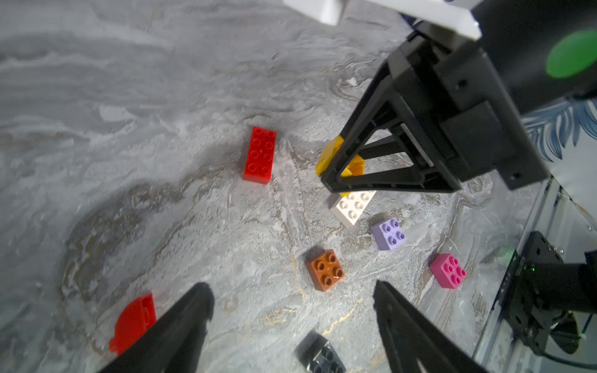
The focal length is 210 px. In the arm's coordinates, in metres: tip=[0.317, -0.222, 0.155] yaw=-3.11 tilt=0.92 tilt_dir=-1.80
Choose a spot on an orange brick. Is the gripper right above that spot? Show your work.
Orange brick: pixel (324, 267)
Where the gripper would land: (251, 283)
Error right in the image ≈ 0.074 m
Error up in the image ≈ 0.014 m
Image right, in the arm's axes = (cos(yaw), sin(yaw)) = (cos(-3.11), sin(-3.11)) = (-1.000, -0.032)
Image up, in the arm's axes = (-sin(yaw), cos(yaw)) = (0.032, -1.000)
Move = error right * image right + error up * image up = 0.074 * (-1.000, -0.032) + 0.014 * (0.032, -1.000) = (-0.074, -0.016) m
Target = tip + move = (0.317, -0.222) + (-0.074, -0.016) = (0.243, -0.238) m
Length of the move = sqrt((-0.074)^2 + (-0.016)^2) = 0.076 m
Lined up (within 0.02 m)? 0.076 >= 0.02, so no
